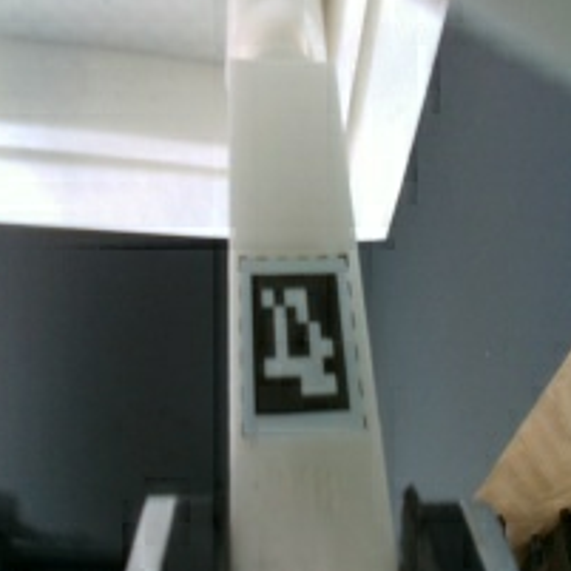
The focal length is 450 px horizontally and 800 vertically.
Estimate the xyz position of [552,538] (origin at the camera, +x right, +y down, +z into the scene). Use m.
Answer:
(1.680, 0.895, 2.823)

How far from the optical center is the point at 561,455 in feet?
7.637

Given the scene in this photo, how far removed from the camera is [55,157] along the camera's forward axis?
0.162m

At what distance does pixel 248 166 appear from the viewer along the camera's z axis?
93 millimetres

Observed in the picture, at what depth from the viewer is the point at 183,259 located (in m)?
0.237

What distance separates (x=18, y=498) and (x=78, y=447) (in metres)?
0.085

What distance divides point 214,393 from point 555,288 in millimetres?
213

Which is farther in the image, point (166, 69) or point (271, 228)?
point (166, 69)

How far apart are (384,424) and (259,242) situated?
0.266m

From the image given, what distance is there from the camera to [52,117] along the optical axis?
157 mm

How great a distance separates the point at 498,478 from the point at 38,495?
252.8 centimetres

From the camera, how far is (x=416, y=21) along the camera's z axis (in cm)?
14.1

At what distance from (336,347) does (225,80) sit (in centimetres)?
10.9

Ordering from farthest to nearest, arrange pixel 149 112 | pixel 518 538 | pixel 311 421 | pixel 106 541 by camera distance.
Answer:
pixel 518 538, pixel 106 541, pixel 149 112, pixel 311 421

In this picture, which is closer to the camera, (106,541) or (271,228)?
(271,228)

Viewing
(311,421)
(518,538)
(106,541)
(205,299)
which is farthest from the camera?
(518,538)

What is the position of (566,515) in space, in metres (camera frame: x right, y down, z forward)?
(1.714, 0.789, 2.734)

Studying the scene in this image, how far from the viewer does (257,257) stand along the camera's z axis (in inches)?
3.42

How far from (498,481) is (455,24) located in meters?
2.614

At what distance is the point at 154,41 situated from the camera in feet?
0.562

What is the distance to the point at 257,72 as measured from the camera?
0.101 meters

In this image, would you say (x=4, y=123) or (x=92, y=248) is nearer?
(x=4, y=123)

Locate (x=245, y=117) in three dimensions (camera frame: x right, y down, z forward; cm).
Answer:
(-0.9, -2.0, 9.7)
